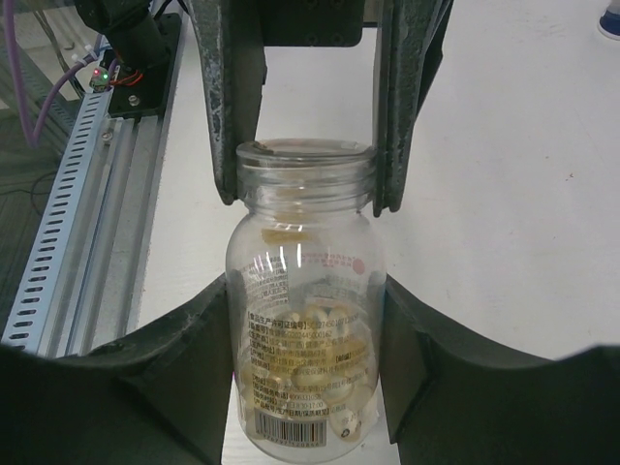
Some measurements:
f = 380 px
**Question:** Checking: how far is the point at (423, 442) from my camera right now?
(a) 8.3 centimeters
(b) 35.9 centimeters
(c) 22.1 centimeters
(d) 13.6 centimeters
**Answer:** a

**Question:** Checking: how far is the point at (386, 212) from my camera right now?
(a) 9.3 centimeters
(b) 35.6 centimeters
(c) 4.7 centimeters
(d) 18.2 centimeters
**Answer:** b

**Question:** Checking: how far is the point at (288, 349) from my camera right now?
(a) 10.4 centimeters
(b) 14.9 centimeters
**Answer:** a

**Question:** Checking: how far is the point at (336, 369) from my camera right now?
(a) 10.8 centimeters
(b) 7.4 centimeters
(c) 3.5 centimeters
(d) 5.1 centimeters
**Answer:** a

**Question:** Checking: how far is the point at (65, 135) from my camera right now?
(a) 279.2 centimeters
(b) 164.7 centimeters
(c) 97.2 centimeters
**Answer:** c

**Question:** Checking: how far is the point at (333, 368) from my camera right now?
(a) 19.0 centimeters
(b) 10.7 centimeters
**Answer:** b

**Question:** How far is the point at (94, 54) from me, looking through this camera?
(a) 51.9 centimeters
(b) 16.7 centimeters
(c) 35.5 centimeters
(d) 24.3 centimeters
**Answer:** a

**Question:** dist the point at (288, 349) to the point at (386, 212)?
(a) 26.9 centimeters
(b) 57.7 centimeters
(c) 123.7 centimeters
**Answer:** a

